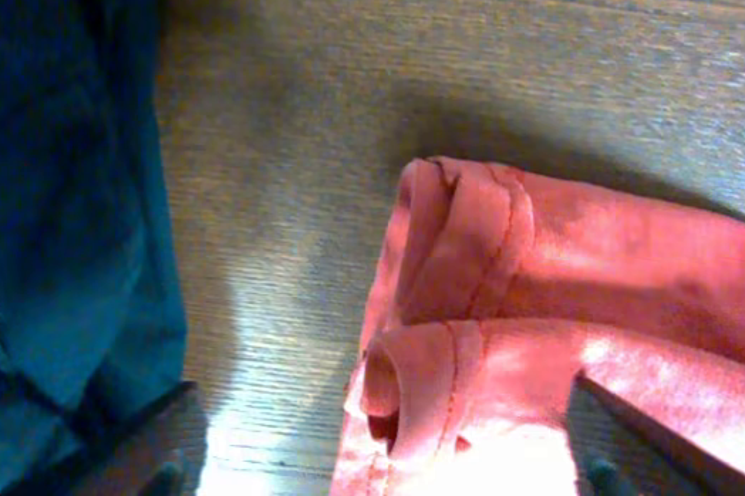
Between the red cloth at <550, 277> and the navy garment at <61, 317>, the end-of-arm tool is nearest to the red cloth.
